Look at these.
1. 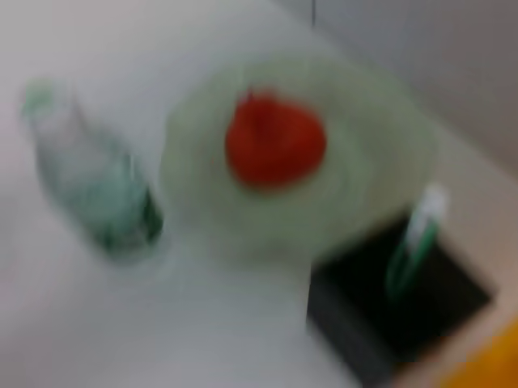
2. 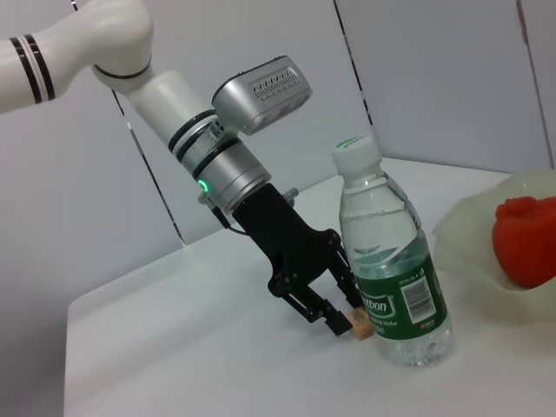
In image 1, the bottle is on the left.
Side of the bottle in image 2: right.
